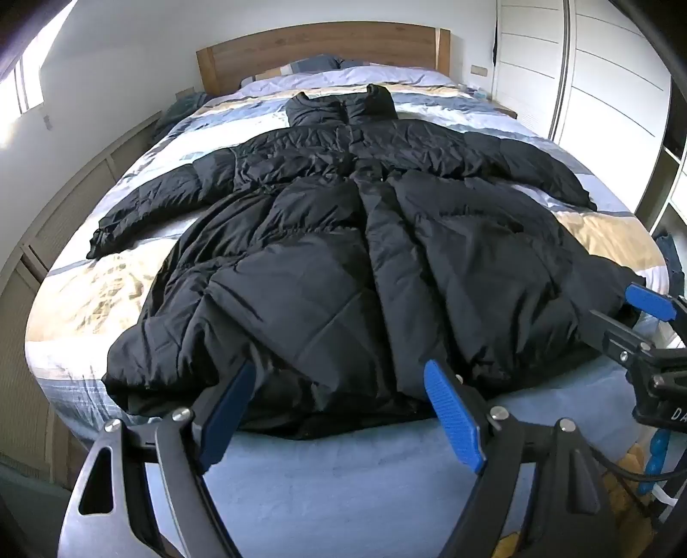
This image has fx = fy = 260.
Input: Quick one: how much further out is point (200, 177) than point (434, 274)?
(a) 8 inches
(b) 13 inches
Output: a
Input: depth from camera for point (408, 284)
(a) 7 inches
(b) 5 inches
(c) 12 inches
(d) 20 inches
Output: a
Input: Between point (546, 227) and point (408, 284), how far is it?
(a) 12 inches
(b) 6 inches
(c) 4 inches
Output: a
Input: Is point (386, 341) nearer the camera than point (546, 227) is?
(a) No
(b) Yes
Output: b
